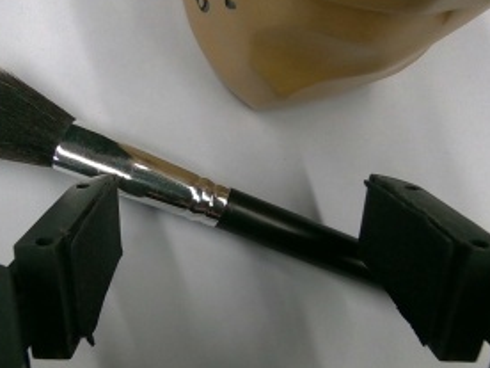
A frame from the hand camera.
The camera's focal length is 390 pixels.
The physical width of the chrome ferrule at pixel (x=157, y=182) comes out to 12 millimeters.
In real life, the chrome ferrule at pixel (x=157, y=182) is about 45 millimeters long.
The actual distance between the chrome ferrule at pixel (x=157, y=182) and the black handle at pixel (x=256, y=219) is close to 28 millimeters.
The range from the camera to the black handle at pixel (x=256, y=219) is 104 millimeters.
